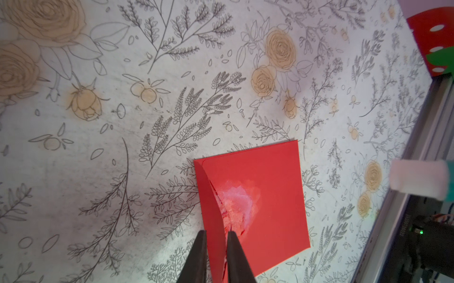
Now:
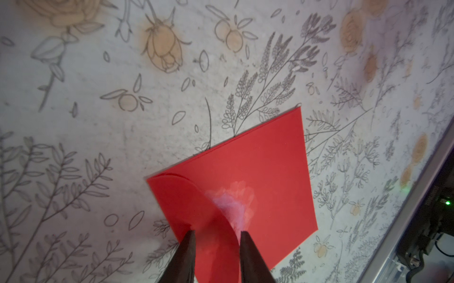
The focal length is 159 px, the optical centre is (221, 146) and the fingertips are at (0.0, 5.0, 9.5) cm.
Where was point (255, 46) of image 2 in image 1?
[168, 97]
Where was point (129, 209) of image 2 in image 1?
[44, 233]
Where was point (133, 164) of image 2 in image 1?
[51, 192]
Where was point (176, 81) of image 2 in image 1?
[96, 127]
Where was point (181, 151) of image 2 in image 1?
[99, 180]
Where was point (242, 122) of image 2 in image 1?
[159, 156]
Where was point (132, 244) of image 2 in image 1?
[44, 267]
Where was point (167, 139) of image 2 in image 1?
[85, 171]
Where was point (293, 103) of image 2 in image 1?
[211, 139]
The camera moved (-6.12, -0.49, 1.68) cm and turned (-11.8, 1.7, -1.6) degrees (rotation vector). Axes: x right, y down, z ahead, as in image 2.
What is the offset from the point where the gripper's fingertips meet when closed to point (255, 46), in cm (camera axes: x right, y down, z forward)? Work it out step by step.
In image 1: (168, 97)
Lens distortion: small
Corrected for the turn = (168, 97) rotated by (11.8, -1.7, 1.6) degrees = (159, 56)
Shift in x = 159 − 255 = -96 px
Pixels from centre = 159 − 221 = -62 px
Depth = (focal length × move right − pixels from centre × move ahead) / shift = (159 × (-6.12) − (-62) × 1.68) / (-96) = (-973.08 − (-104.16)) / (-96) = -868.92 / (-96) = 9.1 cm
Right of the camera ≈ 2.0 cm
Down from the camera ≈ -5.4 cm
Offset = (right, down, depth) − fingertips = (2.0, -5.4, 9.1) − (0.0, 5.0, 9.5) = (2.0, -10.4, -0.4) cm
Is that point where the fingertips would close? no
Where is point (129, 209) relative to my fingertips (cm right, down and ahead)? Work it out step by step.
In image 1: (44, 233)
Lens distortion: small
Corrected for the turn = (44, 233) rotated by (11.8, -1.7, 1.6) degrees = (47, 192)
Shift in x = 47 − 129 = -82 px
Pixels from centre = 47 − 221 = -174 px
Depth = (focal length × move right − pixels from centre × move ahead) / shift = (159 × (-6.12) − (-174) × 1.68) / (-82) = (-973.08 − (-292.32)) / (-82) = -680.76 / (-82) = 8.3 cm
Right of the camera ≈ -4.8 cm
Down from the camera ≈ 3.1 cm
Offset = (right, down, depth) − fingertips = (-4.8, 3.1, 8.3) − (0.0, 5.0, 9.5) = (-4.8, -1.9, -1.2) cm
Is that point where the fingertips would close? no
